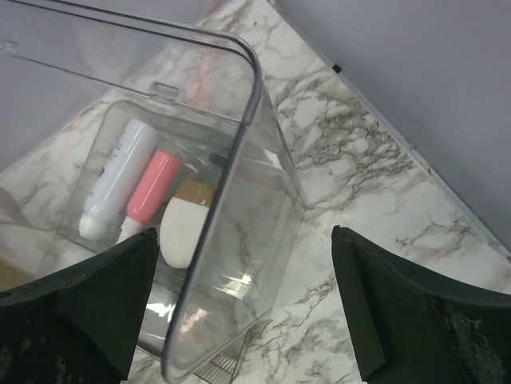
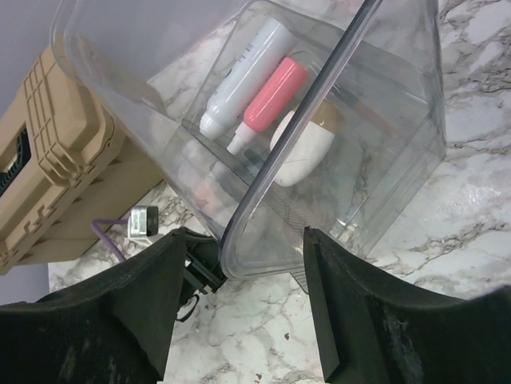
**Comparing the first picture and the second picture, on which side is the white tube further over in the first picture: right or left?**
left

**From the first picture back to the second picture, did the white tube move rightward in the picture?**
yes

